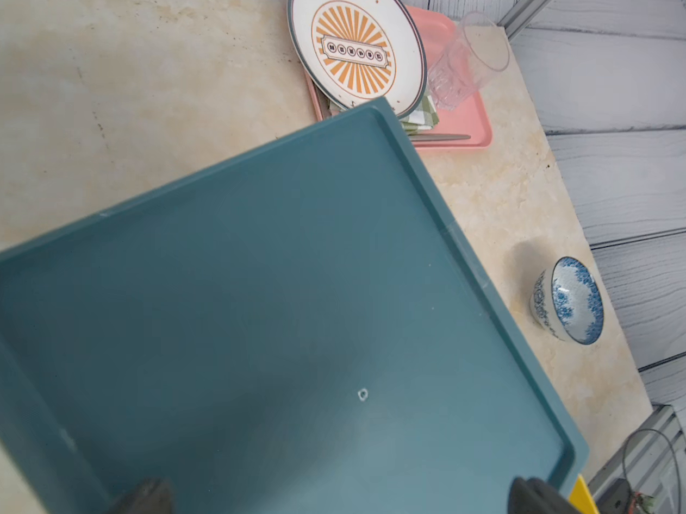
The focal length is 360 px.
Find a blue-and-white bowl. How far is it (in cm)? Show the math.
Pixel: (554, 309)
Edges: (544, 270), (595, 341)
Span in pixels = sqrt((595 - 544)^2 + (341 - 270)^2) = 87 px
Real span ≈ 12.0 cm
Distance = focal length * real span / span in pixels = 360 * 12.0 / 87 = 49.7 cm
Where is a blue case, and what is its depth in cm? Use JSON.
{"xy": [178, 340], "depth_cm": 11.5}
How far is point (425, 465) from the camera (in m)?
0.146
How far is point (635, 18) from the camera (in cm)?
56.5
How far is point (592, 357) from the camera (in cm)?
57.7
